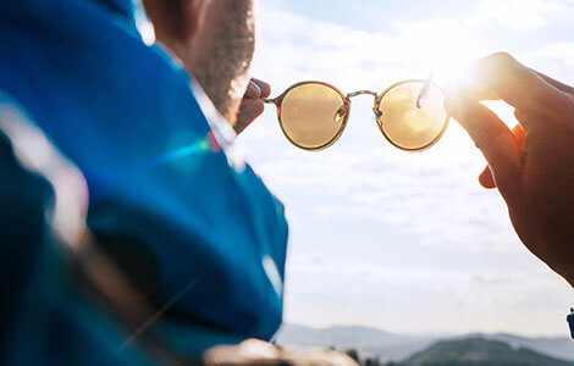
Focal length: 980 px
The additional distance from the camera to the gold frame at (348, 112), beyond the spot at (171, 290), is 37.7 cm.
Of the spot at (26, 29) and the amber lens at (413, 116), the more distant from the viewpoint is the amber lens at (413, 116).
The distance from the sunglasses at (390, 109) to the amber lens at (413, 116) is 2.5 cm.
